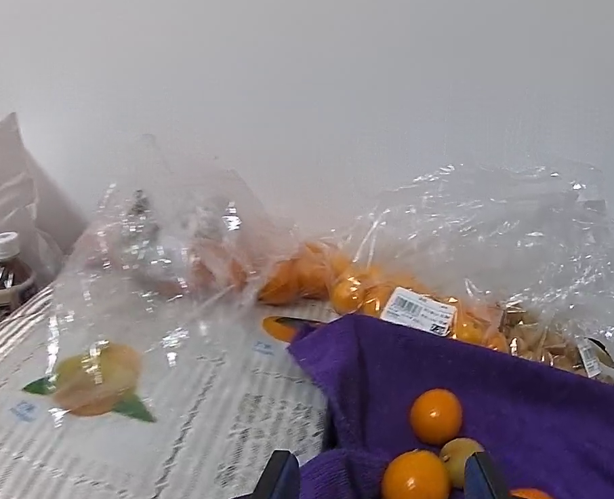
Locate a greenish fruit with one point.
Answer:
[460,457]

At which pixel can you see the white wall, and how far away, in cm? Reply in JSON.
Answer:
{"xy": [389, 54], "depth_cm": 40.1}

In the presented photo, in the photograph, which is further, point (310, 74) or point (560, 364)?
point (310, 74)

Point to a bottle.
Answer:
(6,278)

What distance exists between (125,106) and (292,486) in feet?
1.567

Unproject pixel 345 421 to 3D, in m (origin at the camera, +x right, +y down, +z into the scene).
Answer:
(0.018, 0.083, 0.191)

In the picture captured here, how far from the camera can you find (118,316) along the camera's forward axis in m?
0.245

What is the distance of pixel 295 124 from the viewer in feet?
1.423

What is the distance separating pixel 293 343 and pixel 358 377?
2.57 inches

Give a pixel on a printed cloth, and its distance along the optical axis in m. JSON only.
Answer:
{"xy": [50, 461], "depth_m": 0.158}

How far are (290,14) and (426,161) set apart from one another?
0.724ft

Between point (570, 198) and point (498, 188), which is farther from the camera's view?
point (498, 188)

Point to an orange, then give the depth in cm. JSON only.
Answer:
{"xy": [416, 486], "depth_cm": 15.5}

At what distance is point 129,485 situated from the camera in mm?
159

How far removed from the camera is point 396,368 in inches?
10.64

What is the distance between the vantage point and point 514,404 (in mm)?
267

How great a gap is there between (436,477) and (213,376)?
0.150m

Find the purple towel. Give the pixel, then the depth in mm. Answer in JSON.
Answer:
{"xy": [558, 427], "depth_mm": 251}

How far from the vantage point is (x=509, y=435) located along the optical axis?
0.776 ft

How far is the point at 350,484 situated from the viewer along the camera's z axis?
0.507 feet

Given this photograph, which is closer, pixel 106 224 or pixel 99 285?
pixel 99 285

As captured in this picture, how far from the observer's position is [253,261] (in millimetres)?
315

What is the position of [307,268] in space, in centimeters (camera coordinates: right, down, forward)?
(0.0, 1.8, 38.6)
